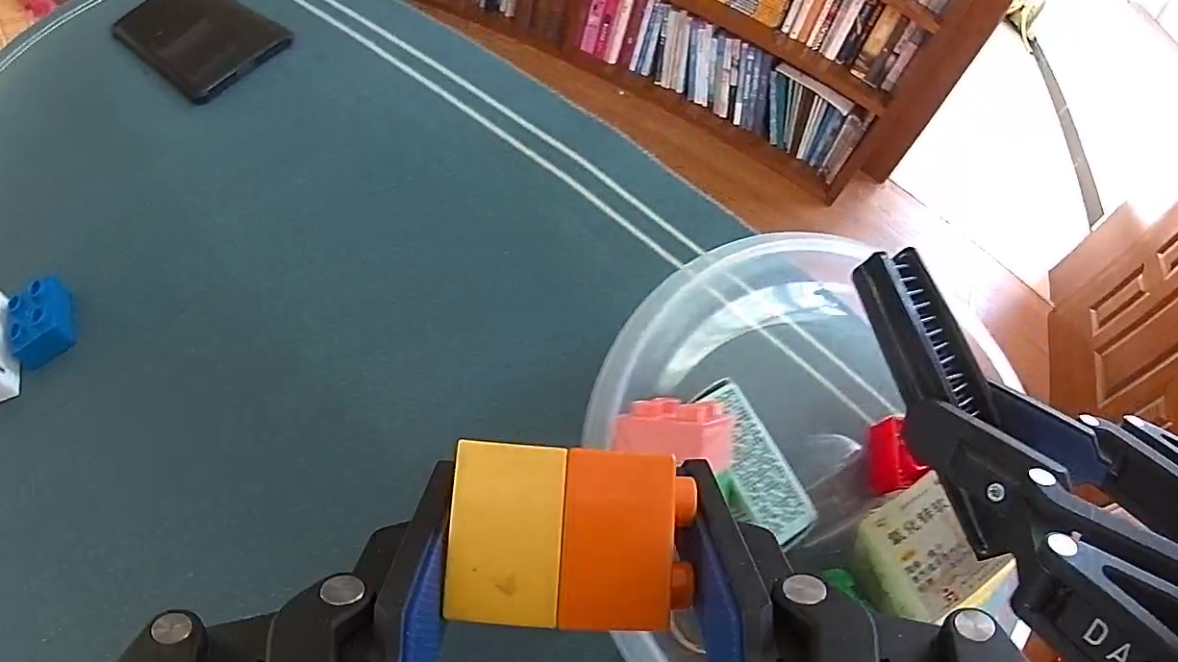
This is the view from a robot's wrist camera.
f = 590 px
Q: What width must the gripper clear to close on the yellow plastic block at (x=509, y=489)?
A: Around 19 millimetres
Q: Let me know the depth of the yellow plastic block at (x=509, y=489).
A: Around 97 millimetres
